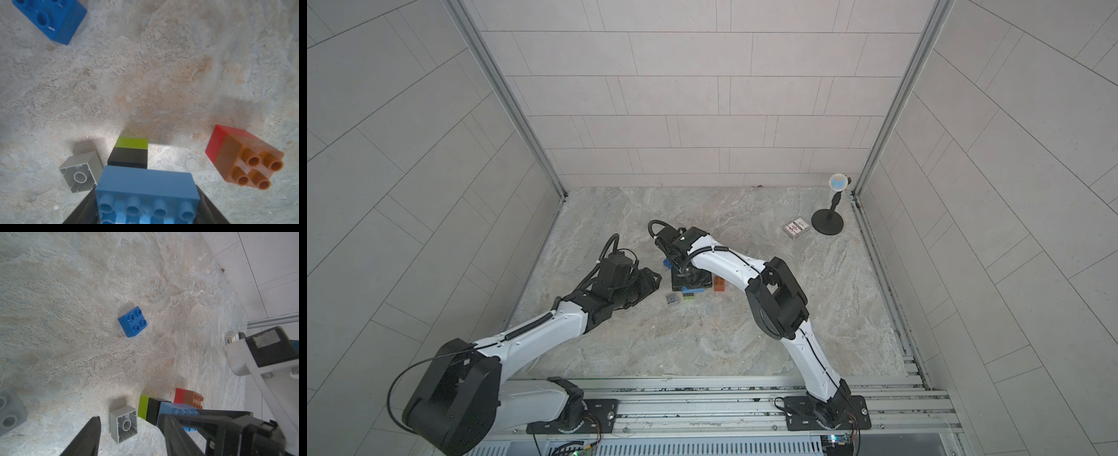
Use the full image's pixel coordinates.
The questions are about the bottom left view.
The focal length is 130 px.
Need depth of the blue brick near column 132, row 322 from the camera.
6.9 inches
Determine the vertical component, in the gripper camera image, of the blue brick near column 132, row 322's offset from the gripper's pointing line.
Up: 1.6 inches
